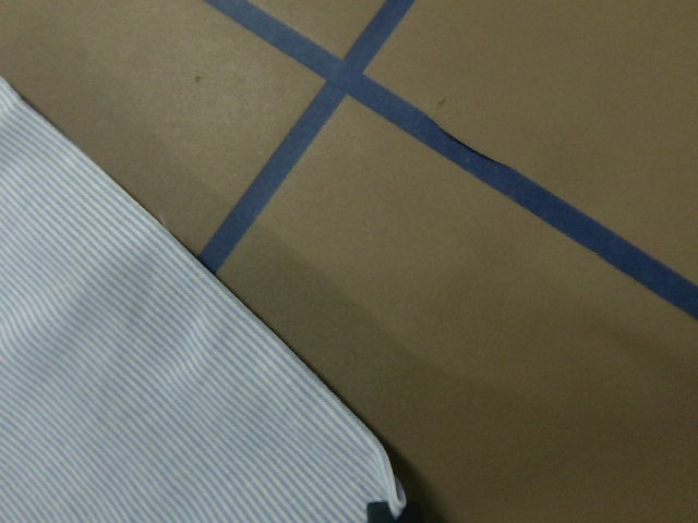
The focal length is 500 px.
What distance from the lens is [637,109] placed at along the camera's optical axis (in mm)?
178

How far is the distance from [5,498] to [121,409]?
0.06 m

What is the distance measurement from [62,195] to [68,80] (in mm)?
54

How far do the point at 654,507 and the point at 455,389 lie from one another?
7.1 cm

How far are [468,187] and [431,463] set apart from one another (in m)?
0.10

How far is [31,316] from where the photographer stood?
7.68 inches

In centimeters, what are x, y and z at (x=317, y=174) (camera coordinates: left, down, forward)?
(1.3, -3.3, 19.5)

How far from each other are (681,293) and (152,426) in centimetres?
19.3

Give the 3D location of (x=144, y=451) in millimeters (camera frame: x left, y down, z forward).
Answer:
(77, 72, 188)

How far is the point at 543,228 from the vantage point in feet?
0.58

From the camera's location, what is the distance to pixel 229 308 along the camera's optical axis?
190mm

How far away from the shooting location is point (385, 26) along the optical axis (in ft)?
0.65

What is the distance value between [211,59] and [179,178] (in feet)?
0.17

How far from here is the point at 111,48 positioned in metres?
0.22

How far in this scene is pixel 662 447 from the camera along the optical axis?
0.16m

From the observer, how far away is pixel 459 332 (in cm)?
17.8

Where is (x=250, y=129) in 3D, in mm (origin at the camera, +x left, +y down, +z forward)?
(40, -53, 203)

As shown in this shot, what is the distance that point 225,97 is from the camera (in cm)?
20.7

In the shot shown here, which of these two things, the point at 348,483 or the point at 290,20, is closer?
the point at 348,483

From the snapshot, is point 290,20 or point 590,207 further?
point 290,20
